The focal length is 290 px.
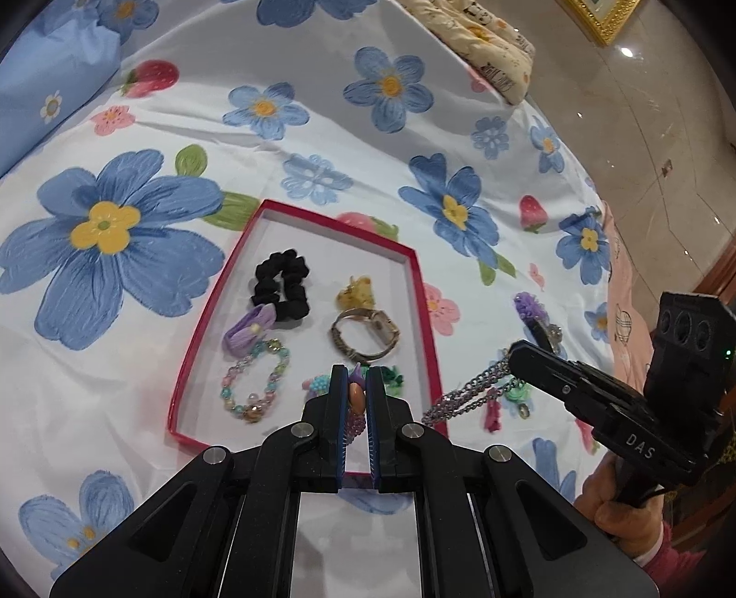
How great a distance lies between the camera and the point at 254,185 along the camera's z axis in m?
0.343

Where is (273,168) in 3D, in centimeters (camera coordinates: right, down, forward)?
(-13.8, -19.5, 37.7)

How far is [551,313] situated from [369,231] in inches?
21.28

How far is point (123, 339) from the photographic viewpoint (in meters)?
0.155

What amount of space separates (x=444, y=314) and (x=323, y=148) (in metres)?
0.330

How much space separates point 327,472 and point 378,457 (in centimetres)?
1.5

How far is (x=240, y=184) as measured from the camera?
1.069 ft

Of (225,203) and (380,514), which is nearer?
(380,514)

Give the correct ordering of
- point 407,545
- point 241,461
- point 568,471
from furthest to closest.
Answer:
1. point 568,471
2. point 407,545
3. point 241,461

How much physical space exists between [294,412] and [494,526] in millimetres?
184

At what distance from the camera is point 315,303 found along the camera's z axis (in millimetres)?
285

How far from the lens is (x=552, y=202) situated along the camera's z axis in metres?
0.660

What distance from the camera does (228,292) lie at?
23.8 centimetres

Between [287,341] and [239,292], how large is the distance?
66mm

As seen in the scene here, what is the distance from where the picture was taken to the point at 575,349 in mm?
574

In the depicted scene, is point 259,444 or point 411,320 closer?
point 259,444

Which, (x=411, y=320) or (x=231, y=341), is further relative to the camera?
(x=411, y=320)

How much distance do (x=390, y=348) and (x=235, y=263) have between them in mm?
175

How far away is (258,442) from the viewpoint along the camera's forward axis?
17.3 centimetres

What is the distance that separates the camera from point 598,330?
634mm

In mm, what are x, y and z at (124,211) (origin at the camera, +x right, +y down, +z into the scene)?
(-258, -96, 212)

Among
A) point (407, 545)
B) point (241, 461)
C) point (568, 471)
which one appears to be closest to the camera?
point (241, 461)

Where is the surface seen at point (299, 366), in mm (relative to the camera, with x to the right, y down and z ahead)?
(-58, 57, 231)
